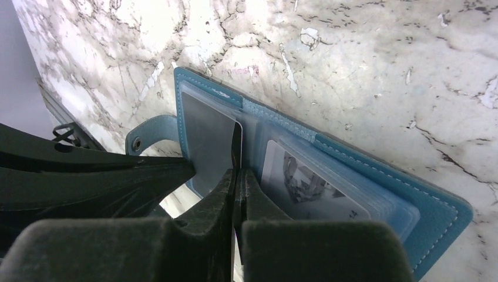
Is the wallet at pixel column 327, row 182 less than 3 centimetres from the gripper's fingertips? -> No.
